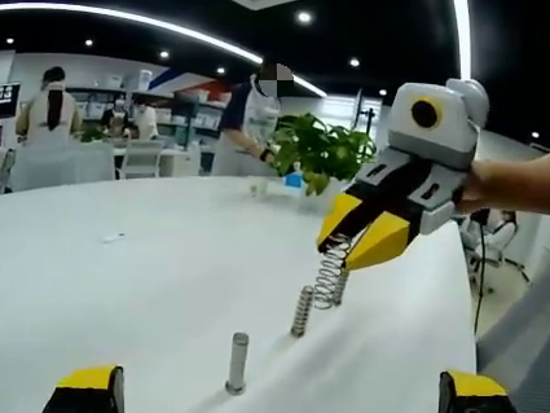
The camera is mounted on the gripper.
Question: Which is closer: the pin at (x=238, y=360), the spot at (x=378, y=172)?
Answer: Should be the pin at (x=238, y=360).

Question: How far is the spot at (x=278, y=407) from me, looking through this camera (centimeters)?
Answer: 17.0 cm or so.

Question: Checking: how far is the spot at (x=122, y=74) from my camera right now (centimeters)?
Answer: It's 418.5 cm away.

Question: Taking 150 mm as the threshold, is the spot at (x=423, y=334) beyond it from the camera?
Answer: Yes

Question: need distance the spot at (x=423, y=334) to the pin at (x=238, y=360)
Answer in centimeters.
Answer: 25.8 cm or so.

